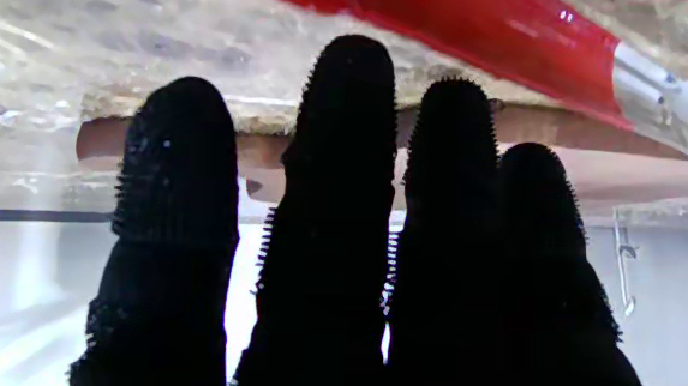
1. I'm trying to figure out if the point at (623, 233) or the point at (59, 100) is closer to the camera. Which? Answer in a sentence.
That would be the point at (59, 100).
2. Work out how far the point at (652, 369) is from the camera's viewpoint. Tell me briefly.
Estimated at 86.9 cm.
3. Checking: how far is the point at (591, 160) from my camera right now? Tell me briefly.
Close to 25.9 cm.
